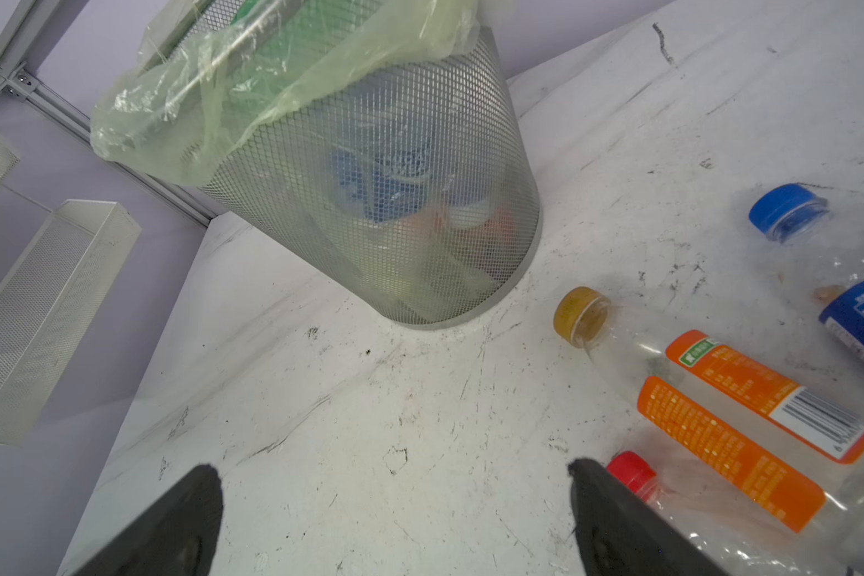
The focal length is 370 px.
Is the bottle at x=815, y=463 at a distance of less than 10 centimetres from the tips of the gripper fingers?
(1) No
(2) Yes

1

sideways and vertical correction to aim the gripper at the orange label at x=782, y=490?
(1) 17.6 centimetres right and 7.1 centimetres down
(2) 17.6 centimetres left and 7.1 centimetres up
(3) 17.6 centimetres right and 7.1 centimetres up
(4) 17.6 centimetres left and 7.1 centimetres down

1

how far sideways is the barcode at x=826, y=423 from the tool tip
(1) 19.2 centimetres right
(2) 19.2 centimetres left

1

In the approach direction, what's the distance between the fingertips and the barcode at x=826, y=423?
(1) 2.8 centimetres
(2) 5.3 centimetres

2

What forward advance puts the fingertips level with the orange label at x=782, y=490?
(1) 2.8 centimetres
(2) 4.3 centimetres

2

